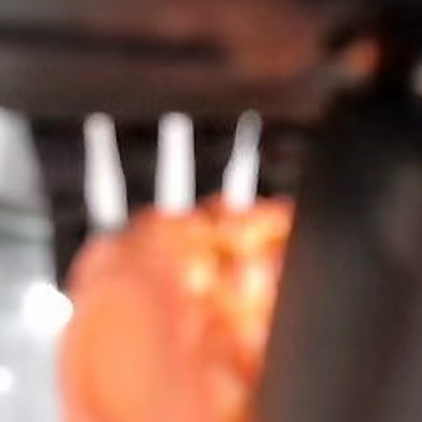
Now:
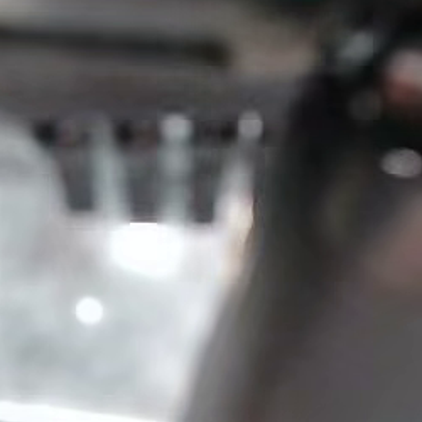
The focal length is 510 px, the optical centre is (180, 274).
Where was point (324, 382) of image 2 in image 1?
on the gripper
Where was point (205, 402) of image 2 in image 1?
on the gripper
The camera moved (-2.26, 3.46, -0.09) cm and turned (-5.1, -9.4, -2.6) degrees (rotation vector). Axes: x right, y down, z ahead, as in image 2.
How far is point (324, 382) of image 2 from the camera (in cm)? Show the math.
In image 1: it moves with the camera, so can't triangulate
Estimated depth ~ 6.3 cm
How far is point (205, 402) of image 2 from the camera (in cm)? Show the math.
In image 1: it moves with the camera, so can't triangulate
Estimated depth ~ 8.0 cm
